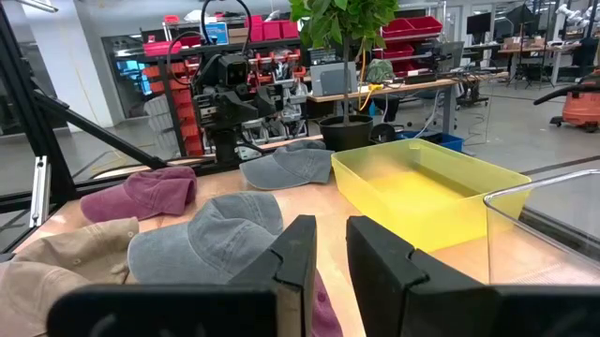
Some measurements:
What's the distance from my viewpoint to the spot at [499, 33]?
496.1cm

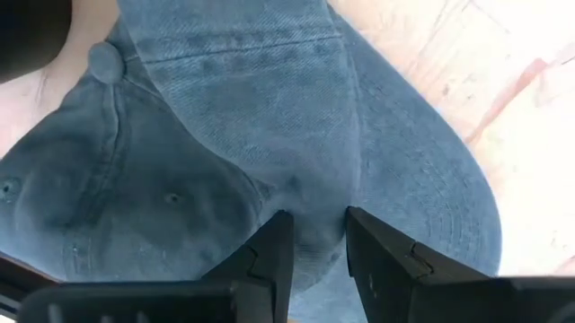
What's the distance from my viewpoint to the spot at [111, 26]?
12.3cm

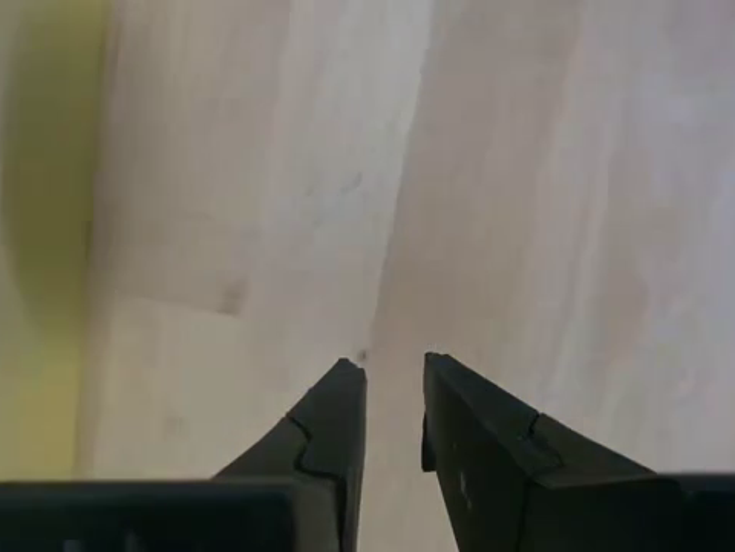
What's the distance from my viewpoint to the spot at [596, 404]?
18.1cm

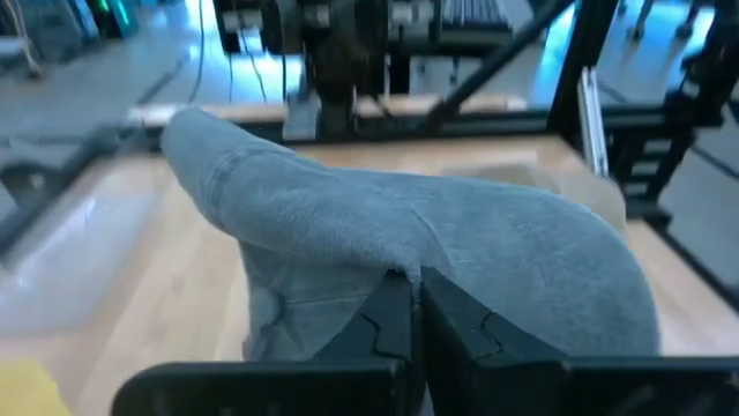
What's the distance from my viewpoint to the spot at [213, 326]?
33.2cm

